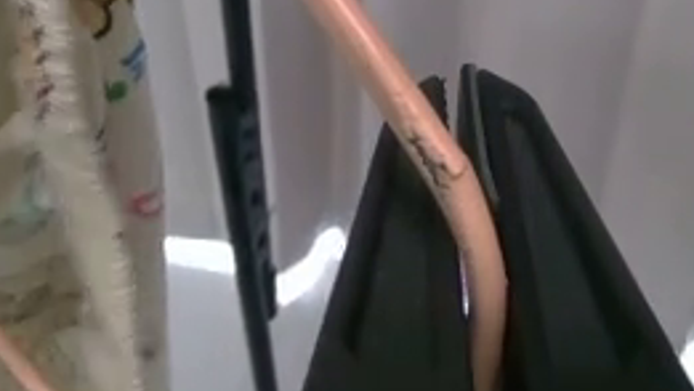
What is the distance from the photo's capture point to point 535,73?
107.8 cm

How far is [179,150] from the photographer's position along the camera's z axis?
1.428 meters

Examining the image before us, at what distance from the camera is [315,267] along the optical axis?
4.738 ft

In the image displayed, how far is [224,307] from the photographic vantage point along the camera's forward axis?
137.8cm

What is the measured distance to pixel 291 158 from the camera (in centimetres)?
134.3

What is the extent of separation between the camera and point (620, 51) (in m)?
1.011

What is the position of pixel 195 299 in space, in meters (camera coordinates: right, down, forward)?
(-0.238, 0.160, 1.389)

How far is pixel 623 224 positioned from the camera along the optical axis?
3.912 feet

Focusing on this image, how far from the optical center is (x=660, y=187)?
112.7 cm

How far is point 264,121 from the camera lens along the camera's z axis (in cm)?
128.1
